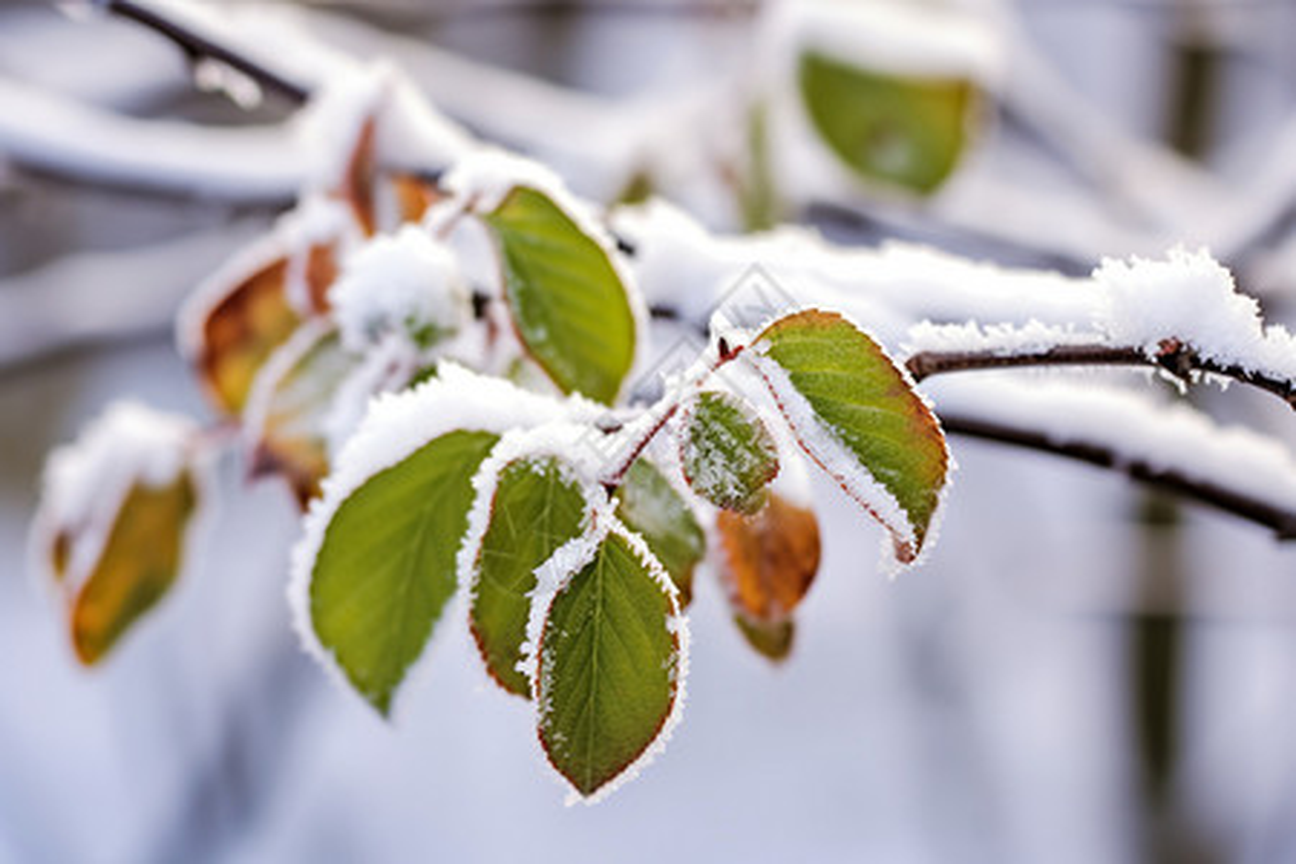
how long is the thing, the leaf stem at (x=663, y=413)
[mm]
24 millimetres
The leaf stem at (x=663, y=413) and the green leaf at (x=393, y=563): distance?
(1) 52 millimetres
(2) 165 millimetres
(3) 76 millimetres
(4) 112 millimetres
(1)
